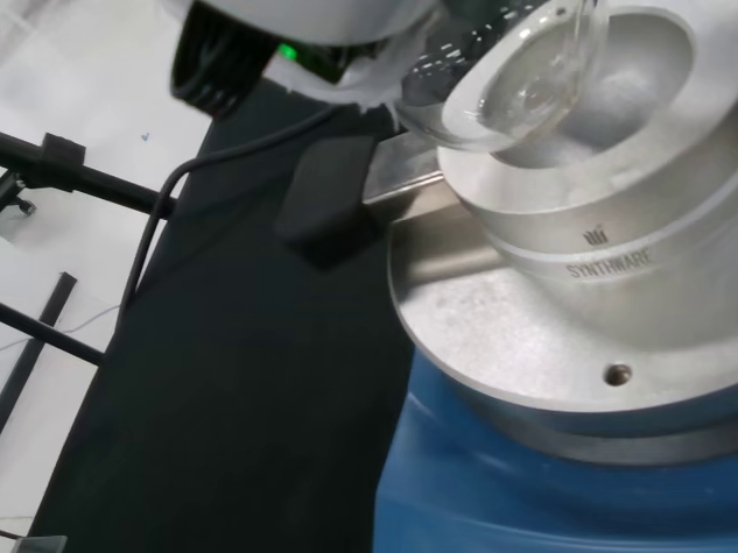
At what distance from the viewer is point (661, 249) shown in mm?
159

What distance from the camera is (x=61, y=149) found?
1.796 feet

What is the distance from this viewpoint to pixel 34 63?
482.6 centimetres

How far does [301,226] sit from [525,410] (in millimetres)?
87

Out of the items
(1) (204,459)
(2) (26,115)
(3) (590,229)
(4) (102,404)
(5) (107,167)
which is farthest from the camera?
(2) (26,115)

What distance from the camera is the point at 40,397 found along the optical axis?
2.29 meters

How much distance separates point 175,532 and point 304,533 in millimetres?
82

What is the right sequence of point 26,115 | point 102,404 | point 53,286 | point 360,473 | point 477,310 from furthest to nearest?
1. point 26,115
2. point 53,286
3. point 102,404
4. point 360,473
5. point 477,310

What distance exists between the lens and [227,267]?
46.4 cm

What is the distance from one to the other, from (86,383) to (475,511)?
2184 millimetres

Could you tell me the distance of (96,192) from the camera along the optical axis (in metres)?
0.56

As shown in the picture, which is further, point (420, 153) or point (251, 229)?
point (251, 229)

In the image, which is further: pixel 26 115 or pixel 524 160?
pixel 26 115

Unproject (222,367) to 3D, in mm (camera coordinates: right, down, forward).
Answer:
(-83, 52, 404)

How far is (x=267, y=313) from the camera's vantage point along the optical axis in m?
0.41

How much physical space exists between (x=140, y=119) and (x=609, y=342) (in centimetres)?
322.2

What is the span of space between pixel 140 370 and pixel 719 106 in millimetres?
387

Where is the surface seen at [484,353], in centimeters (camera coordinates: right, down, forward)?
(2.9, 1.9, 17.7)

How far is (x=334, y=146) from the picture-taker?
229mm

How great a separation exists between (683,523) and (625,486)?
0.66 inches

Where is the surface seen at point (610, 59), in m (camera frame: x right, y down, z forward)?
(0.058, -0.053, 0.174)

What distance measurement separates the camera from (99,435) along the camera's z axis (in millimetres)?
435

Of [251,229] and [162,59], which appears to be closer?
[251,229]
